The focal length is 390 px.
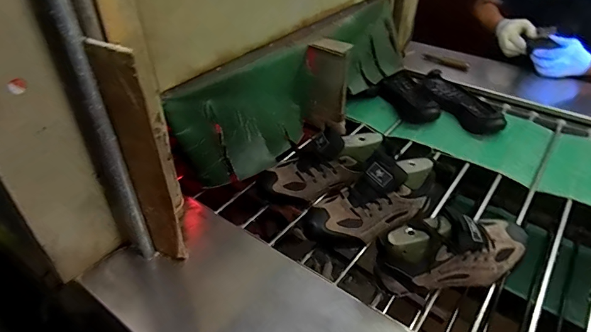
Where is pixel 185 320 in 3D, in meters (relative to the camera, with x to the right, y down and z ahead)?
(-0.180, 0.253, 0.629)

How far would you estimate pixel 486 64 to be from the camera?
127.9 centimetres

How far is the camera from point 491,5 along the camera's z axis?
4.641 feet

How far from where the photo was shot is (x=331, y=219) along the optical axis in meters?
0.677

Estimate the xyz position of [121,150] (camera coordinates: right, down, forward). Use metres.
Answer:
(-0.238, -0.021, 0.527)

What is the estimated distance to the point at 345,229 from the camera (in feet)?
2.218

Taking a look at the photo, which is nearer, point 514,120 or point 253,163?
point 253,163

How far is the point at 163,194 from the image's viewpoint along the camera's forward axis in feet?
1.793

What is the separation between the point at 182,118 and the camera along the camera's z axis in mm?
675

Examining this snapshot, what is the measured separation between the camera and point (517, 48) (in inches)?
48.65

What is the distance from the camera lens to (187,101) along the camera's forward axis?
2.183 feet

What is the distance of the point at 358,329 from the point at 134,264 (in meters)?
0.370

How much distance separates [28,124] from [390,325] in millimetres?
552

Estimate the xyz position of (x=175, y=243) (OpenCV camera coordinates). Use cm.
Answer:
(-19.2, 12.4, 61.5)

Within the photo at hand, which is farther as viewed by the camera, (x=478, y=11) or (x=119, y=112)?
(x=478, y=11)

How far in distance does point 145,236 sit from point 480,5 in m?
1.426

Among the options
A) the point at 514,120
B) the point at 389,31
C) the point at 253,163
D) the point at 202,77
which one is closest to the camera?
the point at 202,77

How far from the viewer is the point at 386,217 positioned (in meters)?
0.699

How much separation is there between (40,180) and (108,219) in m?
0.120

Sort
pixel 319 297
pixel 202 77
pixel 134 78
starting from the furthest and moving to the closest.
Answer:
pixel 202 77, pixel 319 297, pixel 134 78

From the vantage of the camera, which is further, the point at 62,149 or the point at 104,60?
the point at 62,149

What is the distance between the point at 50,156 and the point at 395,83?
90.6cm

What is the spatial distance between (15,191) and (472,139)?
93.7cm
